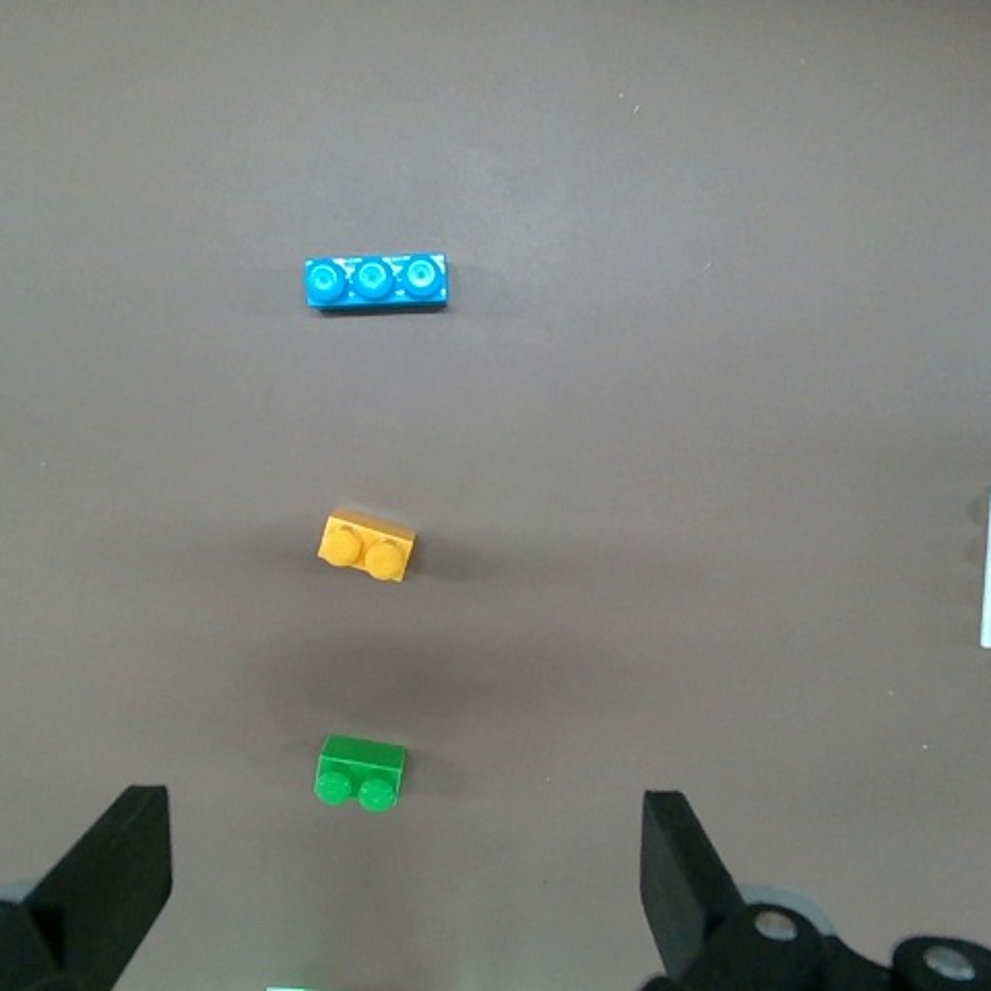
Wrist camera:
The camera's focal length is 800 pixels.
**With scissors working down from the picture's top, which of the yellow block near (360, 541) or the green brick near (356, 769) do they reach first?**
the yellow block

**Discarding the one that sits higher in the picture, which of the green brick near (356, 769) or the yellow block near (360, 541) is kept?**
the green brick

